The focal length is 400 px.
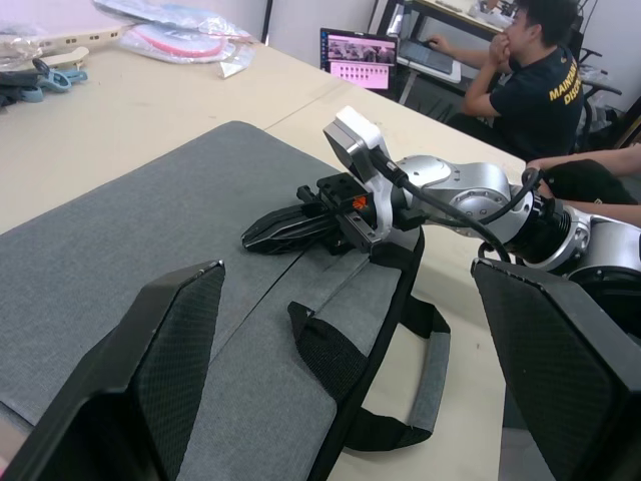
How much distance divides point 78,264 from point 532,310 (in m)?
0.284

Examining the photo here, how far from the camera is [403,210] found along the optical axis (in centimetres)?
33.2

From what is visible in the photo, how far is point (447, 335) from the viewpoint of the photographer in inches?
14.20

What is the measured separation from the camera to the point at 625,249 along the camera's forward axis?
315 millimetres

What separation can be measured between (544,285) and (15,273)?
0.985 ft

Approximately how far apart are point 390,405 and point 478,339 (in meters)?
0.131

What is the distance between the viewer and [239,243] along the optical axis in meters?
0.324

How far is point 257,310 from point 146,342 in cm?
21.6

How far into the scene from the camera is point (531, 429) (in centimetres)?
7.7

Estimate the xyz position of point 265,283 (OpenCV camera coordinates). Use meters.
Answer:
(-0.038, 0.032, 0.296)

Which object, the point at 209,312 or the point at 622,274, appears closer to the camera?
the point at 209,312

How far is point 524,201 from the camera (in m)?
0.327

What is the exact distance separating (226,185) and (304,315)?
0.171 metres

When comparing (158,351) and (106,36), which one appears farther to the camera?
(106,36)

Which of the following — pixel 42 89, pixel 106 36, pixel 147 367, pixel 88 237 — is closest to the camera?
pixel 147 367

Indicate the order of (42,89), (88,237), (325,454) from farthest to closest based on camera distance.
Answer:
(42,89) → (88,237) → (325,454)

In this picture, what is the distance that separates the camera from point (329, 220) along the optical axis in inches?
13.13

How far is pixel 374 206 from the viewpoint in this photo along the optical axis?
12.57 inches

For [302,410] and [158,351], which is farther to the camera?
[302,410]

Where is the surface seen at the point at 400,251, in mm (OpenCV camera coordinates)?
(76, 10, 363)

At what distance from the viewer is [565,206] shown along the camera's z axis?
1.139 feet

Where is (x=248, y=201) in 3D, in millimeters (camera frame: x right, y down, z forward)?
(-64, -36, 372)

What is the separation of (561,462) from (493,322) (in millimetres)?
34
